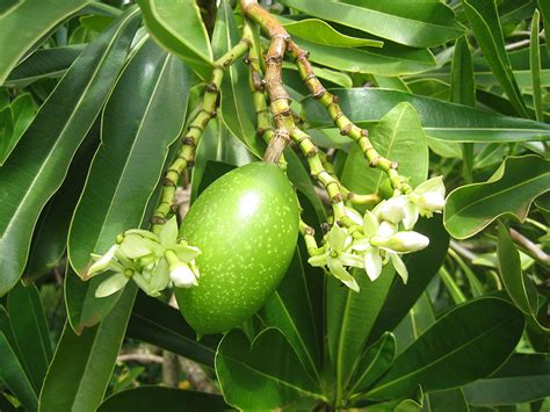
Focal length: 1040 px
How much greater is the camera distance to the glossy leaf located at <129, 151> than to the white flower located at <338, 257>? (in millimetres) No need to be exact. Number only.
Answer: 78
How much greater is the camera distance to the spot at <36, 253> than to the flower bud located at <403, 241>? (in millimetres) No need to be exact. Number only.
Answer: 99
How much greater is the camera distance to the spot at <367, 352> than to the cluster of white flowers located at <381, 235>? (in millimetres) No need to be exact. Number only.
Answer: 170
I'm wondering how far the green fruit located at <239, 245> is from the glossy leaf located at <129, 151>. (in millimetres) No need to be exact. Number only.
Answer: 121
What is the depth value of the green fruit located at <239, 245>? (in millimetres) No need to be exact. Number only.
Answer: 487
the depth at the spot at <197, 305>? (in millimetres) No need to be exact. Number only.
Answer: 495
